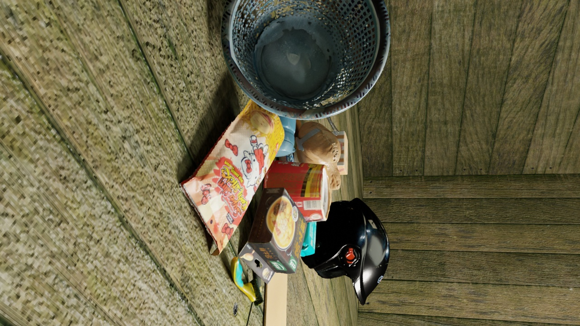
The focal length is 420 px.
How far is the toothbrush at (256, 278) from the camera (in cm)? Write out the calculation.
Edge pixels: (252, 220), (263, 301)
True size across the line of sight ≈ 13.7 cm
Size in pixels = √((263 − 252)² + (301 − 220)²) = 82 px
Depth = focal length × true size ÷ size in pixels = 420 × 13.7 ÷ 82 = 70.2 cm
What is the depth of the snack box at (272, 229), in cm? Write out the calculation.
Edge pixels: (291, 198), (261, 278)
True size across the line of sight ≈ 14.3 cm
Size in pixels = √((291 − 261)² + (278 − 198)²) = 85 px
Depth = focal length × true size ÷ size in pixels = 420 × 14.3 ÷ 85 = 70.7 cm
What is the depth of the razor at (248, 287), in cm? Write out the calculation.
Edge pixels: (230, 266), (262, 299)
True size across the line of sight ≈ 6.8 cm
Size in pixels = √((262 − 230)² + (299 − 266)²) = 46 px
Depth = focal length × true size ÷ size in pixels = 420 × 6.8 ÷ 46 = 62.1 cm
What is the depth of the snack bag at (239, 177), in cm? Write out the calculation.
Edge pixels: (283, 130), (210, 252)
True size across the line of sight ≈ 19.3 cm
Size in pixels = √((283 − 210)² + (252 − 130)²) = 142 px
Depth = focal length × true size ÷ size in pixels = 420 × 19.3 ÷ 142 = 57.1 cm
